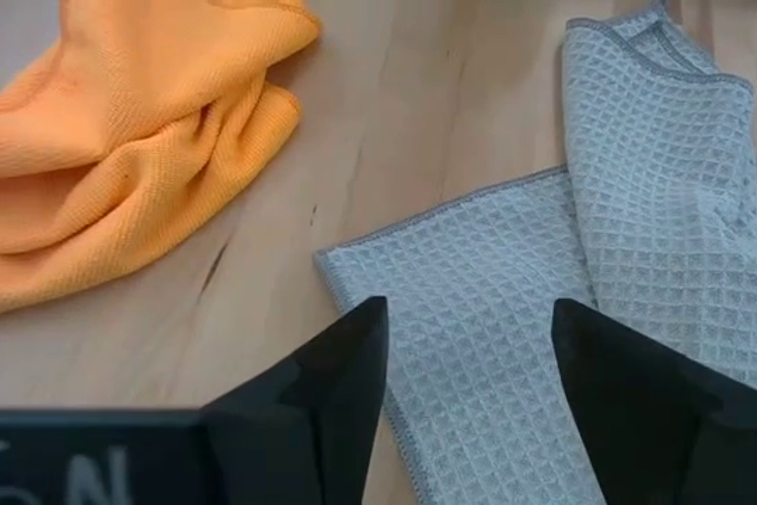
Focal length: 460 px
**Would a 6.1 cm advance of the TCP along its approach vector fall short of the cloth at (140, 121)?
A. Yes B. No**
A

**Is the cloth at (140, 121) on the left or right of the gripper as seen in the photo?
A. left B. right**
A

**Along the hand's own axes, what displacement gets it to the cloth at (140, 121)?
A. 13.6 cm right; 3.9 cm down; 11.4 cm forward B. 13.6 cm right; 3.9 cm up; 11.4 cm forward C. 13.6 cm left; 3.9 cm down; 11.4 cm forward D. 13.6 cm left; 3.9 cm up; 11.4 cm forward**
D

